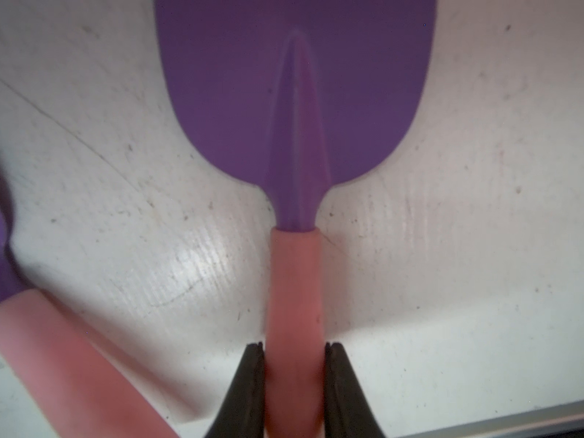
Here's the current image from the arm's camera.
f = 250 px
(1) Is the purple shovel at column 294, row 95 nearer the camera than the spot at column 495, row 279, or is it the reverse?
Solution: The purple shovel at column 294, row 95
(2) Tell me the distance between the spot at column 12, row 112 and the purple shovel at column 294, row 95. Measure in m. No need to be exact.
Solution: ~0.09 meters
(3) What is the distance between the camera and the spot at column 12, row 112? Measure in m. No need to be exact.
Solution: ~0.08 meters
(4) Which is the far one, the spot at column 35, row 121 or the spot at column 543, row 304?
Solution: The spot at column 543, row 304
(5) what depth is the spot at column 432, row 112 at
Measure in m. No need to be exact.
Solution: ~0.08 meters
(6) How far is the spot at column 437, row 65 from where the picture was taken? Measure in m. No need to be exact.
Solution: ~0.07 meters
(7) I'd like the distance from the camera to the spot at column 471, row 254. Measure in m. No need to be exact.
Solution: ~0.10 meters
